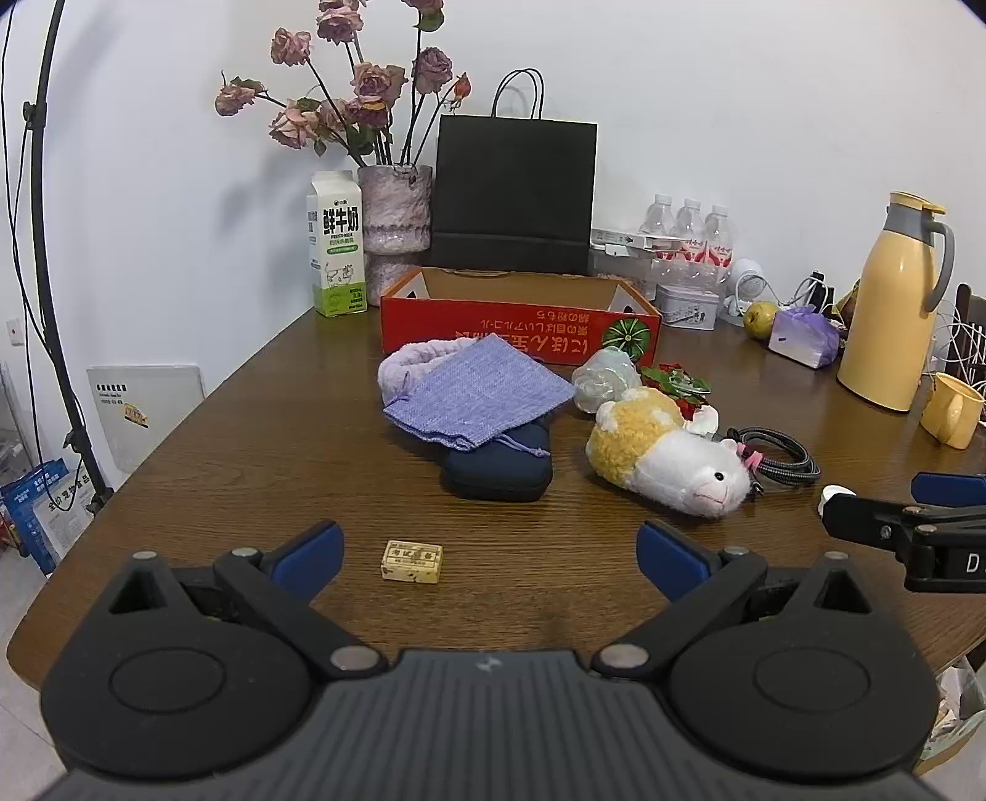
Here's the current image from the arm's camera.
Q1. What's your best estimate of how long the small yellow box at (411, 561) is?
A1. Roughly 3.2 cm.

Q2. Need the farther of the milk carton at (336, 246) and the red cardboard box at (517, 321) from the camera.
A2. The milk carton.

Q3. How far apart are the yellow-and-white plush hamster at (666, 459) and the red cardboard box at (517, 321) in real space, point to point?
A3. Roughly 27.7 cm.

